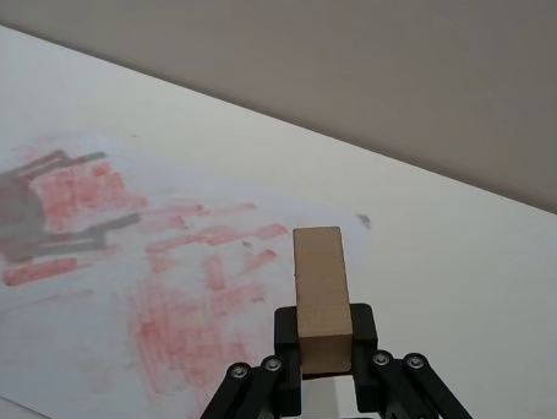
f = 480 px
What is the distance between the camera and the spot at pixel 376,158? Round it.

15 in.

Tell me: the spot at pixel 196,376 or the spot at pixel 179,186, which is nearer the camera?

The spot at pixel 196,376.

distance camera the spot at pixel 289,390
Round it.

6 in.

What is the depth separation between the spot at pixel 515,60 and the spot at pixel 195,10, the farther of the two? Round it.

4 in.

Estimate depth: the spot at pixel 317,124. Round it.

17 in.

